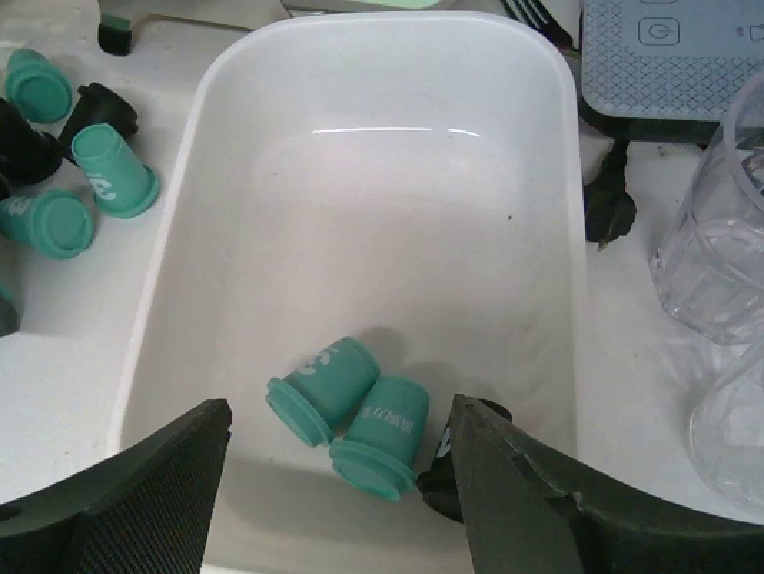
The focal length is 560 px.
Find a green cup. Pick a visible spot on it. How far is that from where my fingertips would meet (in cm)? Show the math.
Where the fingertips would meet: at (317, 415), depth: about 14.9 cm
Green cup: at (314, 400), depth: about 22.4 cm
Ahead = object depth - fingertip depth = 22.4 - 14.9 = 7.5 cm
Right of the fingertips: about -0.4 cm
Down from the fingertips: about 0.3 cm
Total distance = sqrt(ahead^2 + right^2 + down^2) = sqrt(7.5^2 + (-0.4)^2 + 0.3^2) = 7.5 cm
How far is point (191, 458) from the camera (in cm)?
11.8
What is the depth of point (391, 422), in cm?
21.8
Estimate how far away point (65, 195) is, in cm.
28.9
